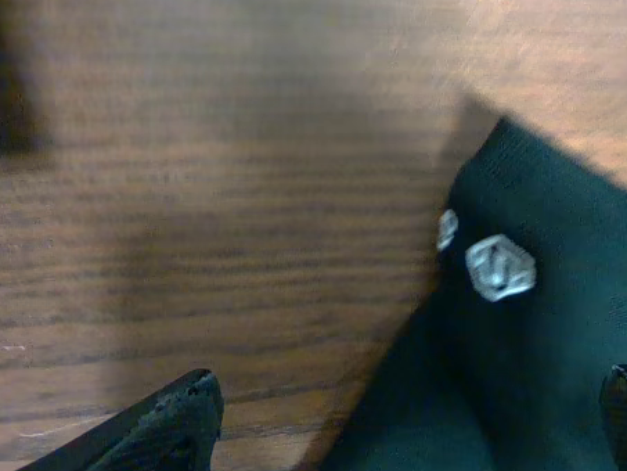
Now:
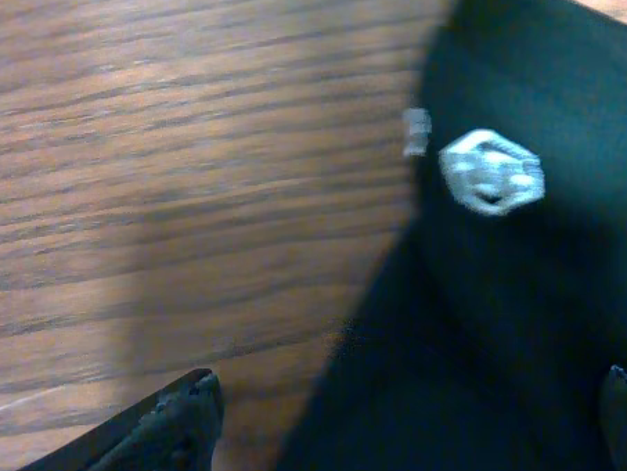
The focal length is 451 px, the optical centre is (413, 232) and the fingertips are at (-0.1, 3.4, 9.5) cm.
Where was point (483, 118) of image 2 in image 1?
[499, 227]
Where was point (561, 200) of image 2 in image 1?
[547, 292]
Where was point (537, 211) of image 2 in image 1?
[529, 299]
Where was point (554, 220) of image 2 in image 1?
[540, 307]
